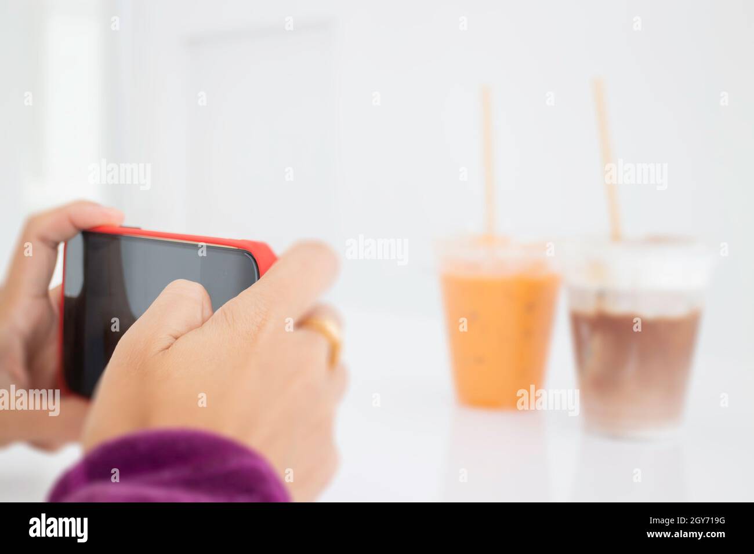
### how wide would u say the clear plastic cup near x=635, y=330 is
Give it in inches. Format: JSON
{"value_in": 3.1}

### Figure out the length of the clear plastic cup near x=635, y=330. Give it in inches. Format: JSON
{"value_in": 4.8}

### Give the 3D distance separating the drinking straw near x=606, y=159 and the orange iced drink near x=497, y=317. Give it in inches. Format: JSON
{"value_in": 5.1}

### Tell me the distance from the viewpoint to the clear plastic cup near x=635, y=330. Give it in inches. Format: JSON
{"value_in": 23.0}

